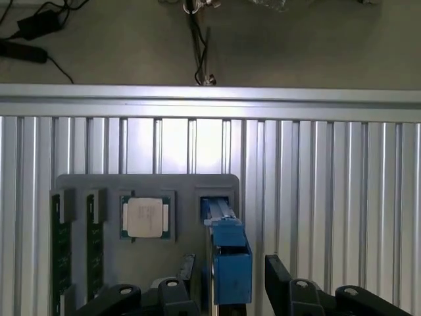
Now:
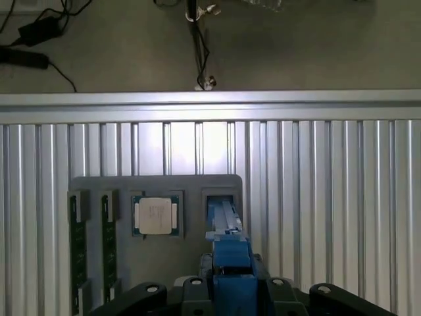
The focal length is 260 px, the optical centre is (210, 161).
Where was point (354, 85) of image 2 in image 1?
[356, 88]
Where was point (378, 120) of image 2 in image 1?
[384, 123]
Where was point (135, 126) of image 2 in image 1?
[125, 121]
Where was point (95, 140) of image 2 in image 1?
[81, 135]
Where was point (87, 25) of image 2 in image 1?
[87, 20]
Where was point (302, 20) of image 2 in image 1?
[305, 20]
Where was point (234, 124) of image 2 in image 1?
[230, 122]
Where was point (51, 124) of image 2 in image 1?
[35, 117]
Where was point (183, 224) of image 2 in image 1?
[175, 226]
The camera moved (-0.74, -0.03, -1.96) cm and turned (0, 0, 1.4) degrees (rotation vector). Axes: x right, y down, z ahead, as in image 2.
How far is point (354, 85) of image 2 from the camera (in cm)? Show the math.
In image 1: (356, 88)
Lens distortion: small
With the camera's turn undone = (356, 88) rotated by (0, 0, -1.4) degrees = (354, 84)
Shift in y = 84 - 85 = -1 px, too small to triangulate
Depth by eye ≈ 114.6 cm
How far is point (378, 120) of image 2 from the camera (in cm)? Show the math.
In image 1: (384, 123)
Lens distortion: small
With the camera's turn undone = (384, 123) rotated by (0, 0, -1.4) degrees = (383, 119)
Shift in x = 383 - 378 = 5 px, too small to triangulate
Depth by eye ≈ 31.9 cm
